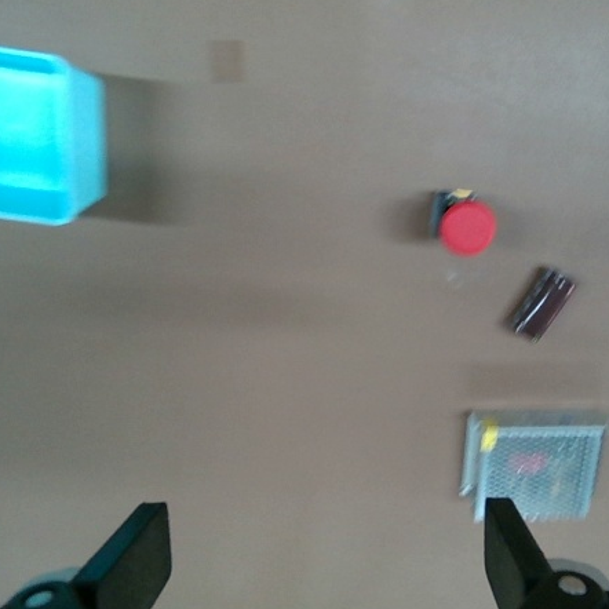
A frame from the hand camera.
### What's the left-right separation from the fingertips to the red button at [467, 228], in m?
Right: 0.082m

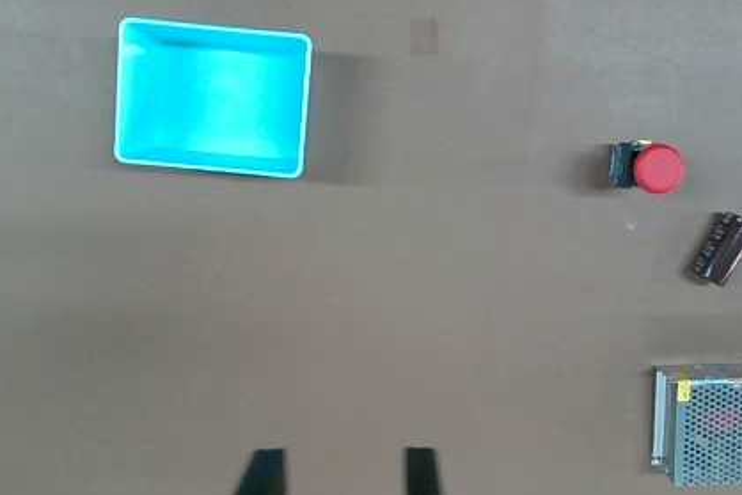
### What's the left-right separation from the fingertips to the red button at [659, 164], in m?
Right: 0.217m

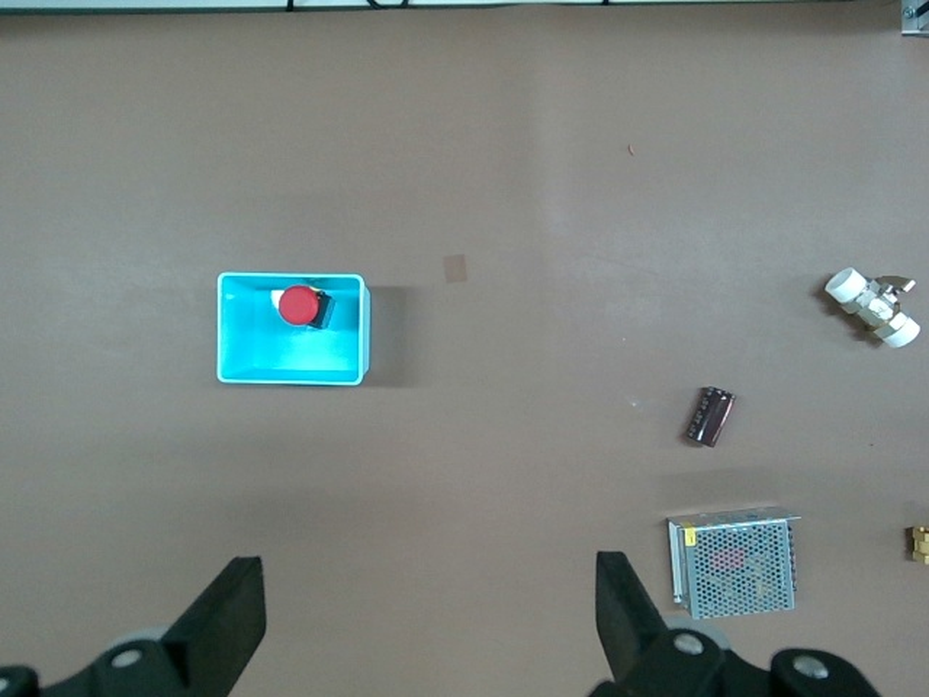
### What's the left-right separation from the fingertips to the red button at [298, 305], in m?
Left: 0.154m

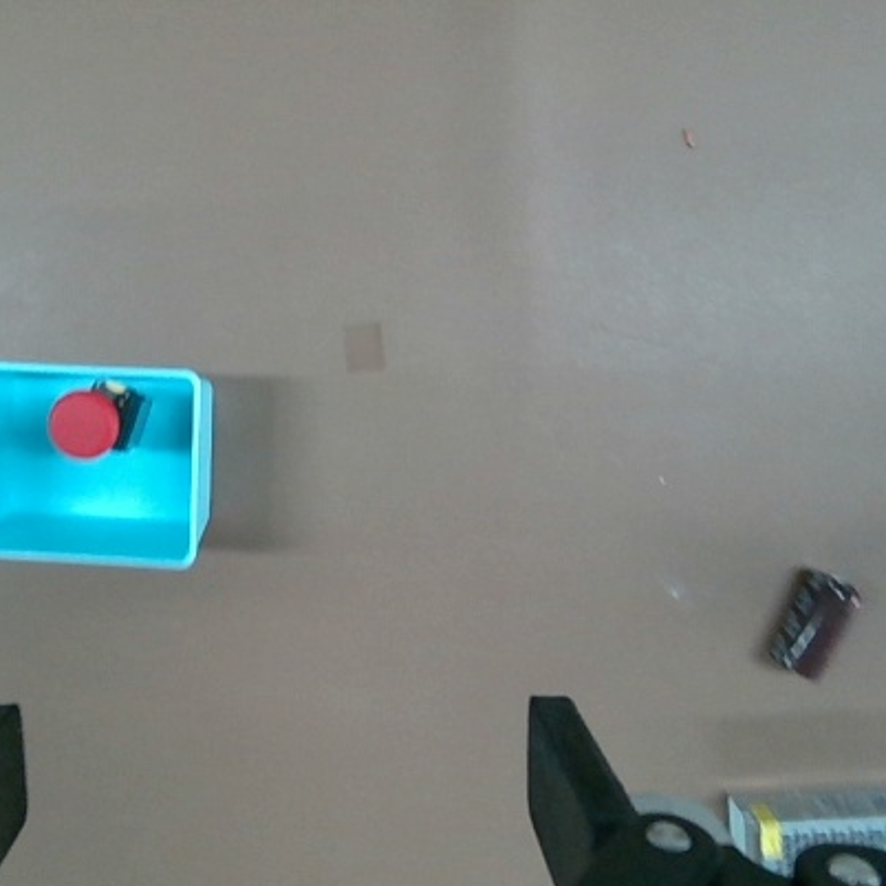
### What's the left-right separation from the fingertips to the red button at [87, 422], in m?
Left: 0.123m

